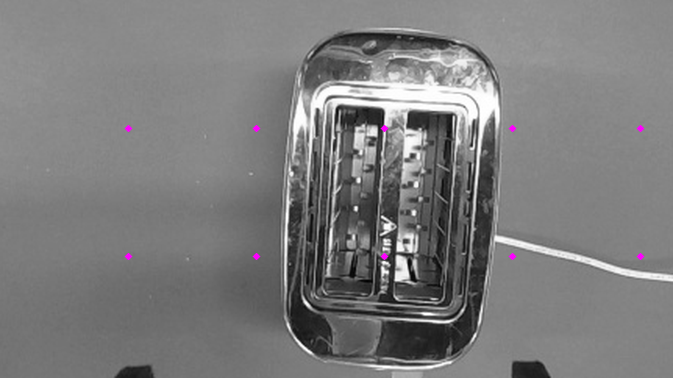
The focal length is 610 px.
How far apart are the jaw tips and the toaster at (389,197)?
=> 280mm
